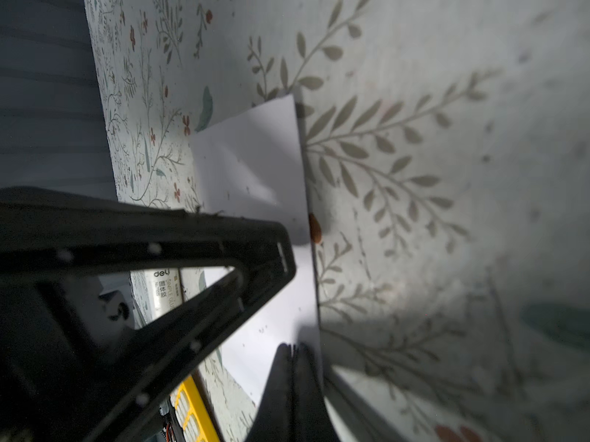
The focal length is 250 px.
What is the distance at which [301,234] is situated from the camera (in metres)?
0.085

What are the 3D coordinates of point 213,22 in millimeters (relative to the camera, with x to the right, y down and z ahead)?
(-35, -80, 104)

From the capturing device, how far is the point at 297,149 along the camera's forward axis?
0.257 ft

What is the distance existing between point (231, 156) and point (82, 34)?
1.815 ft

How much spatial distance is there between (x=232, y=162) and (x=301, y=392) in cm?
8.5

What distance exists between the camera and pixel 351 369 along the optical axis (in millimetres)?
78

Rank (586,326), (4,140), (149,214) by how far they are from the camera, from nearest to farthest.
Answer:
(586,326)
(149,214)
(4,140)

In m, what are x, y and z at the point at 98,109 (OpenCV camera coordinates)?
(-0.378, -0.201, 0.471)

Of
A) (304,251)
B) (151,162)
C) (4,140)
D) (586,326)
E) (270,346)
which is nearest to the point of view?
(586,326)

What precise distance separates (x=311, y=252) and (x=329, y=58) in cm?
5.3

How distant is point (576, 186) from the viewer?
37 millimetres

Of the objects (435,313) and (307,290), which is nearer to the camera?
(435,313)

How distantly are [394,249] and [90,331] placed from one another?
0.274 feet

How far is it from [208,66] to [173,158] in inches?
3.17

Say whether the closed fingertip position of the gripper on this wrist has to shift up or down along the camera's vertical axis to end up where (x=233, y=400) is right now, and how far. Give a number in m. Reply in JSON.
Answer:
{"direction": "down", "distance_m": 0.062}

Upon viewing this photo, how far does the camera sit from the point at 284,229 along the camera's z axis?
67 mm

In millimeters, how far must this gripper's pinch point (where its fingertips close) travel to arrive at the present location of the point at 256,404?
66

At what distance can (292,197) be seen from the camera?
84 mm

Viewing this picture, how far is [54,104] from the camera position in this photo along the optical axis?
1.413 feet

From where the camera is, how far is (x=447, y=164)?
0.049 metres

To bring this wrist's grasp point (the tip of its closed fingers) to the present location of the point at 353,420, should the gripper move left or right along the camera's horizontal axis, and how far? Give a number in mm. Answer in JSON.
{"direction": "right", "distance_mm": 20}

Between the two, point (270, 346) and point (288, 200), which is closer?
point (288, 200)

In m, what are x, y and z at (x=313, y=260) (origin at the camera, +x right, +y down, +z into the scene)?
(0.006, 0.012, 0.083)

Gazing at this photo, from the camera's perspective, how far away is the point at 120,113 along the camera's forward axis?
0.304 metres

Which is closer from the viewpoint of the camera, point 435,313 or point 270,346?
point 435,313

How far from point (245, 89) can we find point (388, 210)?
7.1 cm

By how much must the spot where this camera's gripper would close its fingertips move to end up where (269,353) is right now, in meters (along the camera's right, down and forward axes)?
(-0.010, 0.008, 0.020)
